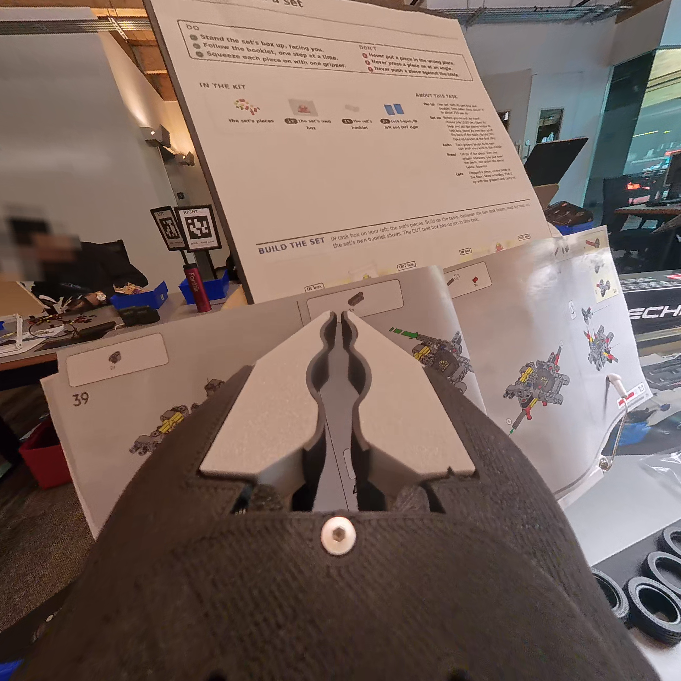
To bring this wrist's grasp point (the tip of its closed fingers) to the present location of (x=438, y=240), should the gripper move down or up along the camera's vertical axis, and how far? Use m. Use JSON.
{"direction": "up", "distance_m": 0.063}

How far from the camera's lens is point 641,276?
365 mm

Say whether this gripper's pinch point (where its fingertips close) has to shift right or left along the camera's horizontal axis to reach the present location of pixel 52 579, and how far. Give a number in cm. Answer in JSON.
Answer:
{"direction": "left", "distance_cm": 105.3}

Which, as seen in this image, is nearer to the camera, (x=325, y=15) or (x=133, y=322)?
(x=325, y=15)

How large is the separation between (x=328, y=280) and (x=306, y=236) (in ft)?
0.104

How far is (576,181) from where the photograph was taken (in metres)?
4.364

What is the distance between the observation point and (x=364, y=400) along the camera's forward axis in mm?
83

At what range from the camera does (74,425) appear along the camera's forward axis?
0.497 ft

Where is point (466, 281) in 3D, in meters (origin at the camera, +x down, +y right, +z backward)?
(-0.043, 0.093, -0.210)

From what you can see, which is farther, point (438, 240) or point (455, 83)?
point (455, 83)

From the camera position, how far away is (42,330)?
1437mm

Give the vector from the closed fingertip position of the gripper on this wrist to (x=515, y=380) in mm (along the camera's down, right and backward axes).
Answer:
(44, 131, -61)

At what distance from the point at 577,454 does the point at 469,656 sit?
0.255 meters

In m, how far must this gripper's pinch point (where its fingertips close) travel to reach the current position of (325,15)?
0.258

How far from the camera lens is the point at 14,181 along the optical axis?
3055 mm

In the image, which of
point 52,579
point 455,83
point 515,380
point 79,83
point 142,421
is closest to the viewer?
point 142,421

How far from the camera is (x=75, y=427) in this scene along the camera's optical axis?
5.97 inches

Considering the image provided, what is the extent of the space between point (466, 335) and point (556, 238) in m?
0.140

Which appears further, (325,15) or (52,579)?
(52,579)

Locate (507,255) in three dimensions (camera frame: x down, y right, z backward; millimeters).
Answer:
(-65, 128, -219)

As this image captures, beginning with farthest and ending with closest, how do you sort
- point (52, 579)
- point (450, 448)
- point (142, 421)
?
point (52, 579)
point (142, 421)
point (450, 448)

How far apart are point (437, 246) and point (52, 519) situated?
75.68 inches

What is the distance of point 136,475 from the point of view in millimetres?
64

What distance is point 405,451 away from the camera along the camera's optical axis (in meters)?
0.069

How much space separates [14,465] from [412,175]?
2.495 metres

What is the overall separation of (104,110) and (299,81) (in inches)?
173.92

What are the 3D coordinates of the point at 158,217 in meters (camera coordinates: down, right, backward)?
(-0.923, -1.370, -2.153)
